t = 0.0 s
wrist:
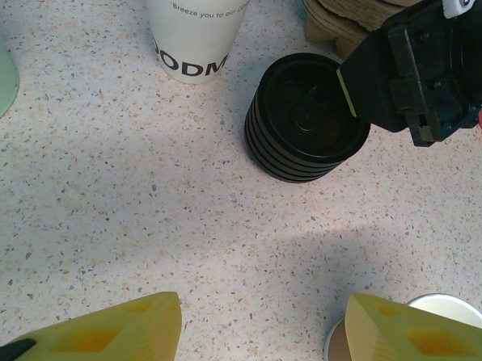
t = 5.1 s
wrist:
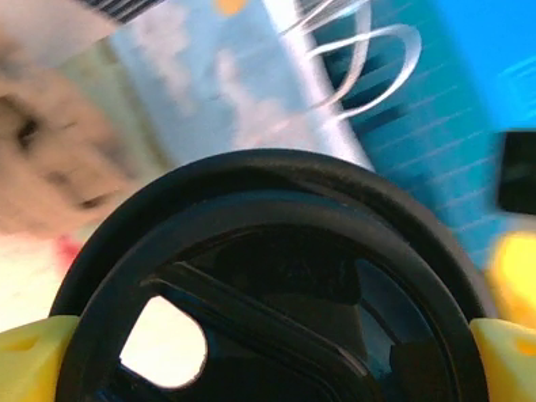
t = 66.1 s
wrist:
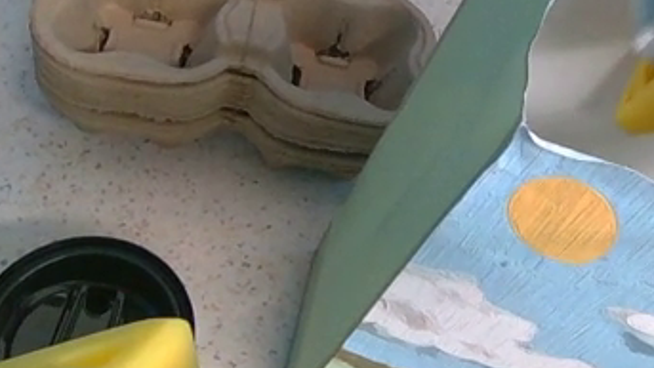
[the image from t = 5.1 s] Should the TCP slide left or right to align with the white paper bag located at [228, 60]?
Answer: Left
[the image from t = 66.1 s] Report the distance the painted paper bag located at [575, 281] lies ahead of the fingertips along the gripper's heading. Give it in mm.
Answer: 103 millimetres
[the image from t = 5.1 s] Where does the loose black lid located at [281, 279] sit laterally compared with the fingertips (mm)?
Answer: Right 1 millimetre
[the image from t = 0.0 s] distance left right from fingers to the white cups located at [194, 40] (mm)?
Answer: Left 52 millimetres
